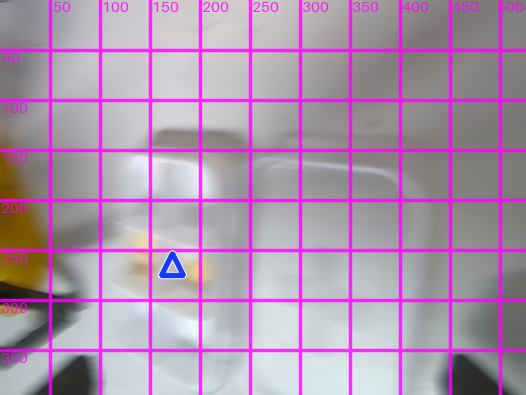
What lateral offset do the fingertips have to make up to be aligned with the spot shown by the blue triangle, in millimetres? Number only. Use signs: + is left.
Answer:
48
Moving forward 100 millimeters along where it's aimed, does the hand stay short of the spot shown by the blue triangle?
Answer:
no
